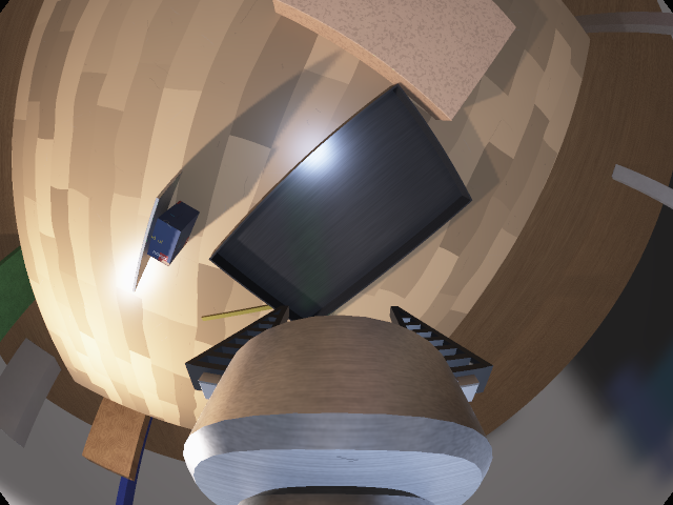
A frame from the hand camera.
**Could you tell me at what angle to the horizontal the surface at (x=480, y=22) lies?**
0°.

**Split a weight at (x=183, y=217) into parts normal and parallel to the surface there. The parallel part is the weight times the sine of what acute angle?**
90°.

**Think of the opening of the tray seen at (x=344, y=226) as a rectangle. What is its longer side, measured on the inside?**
32.7 cm.

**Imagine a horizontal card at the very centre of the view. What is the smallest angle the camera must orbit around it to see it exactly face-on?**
29°.

